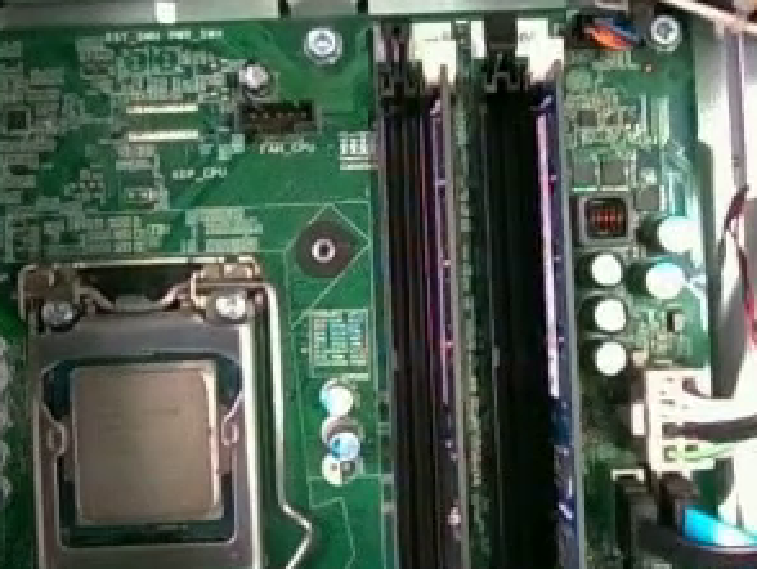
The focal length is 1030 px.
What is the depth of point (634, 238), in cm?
21.5
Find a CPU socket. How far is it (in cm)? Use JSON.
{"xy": [155, 359], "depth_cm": 20.9}
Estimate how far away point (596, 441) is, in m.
0.214
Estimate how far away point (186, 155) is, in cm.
21.6
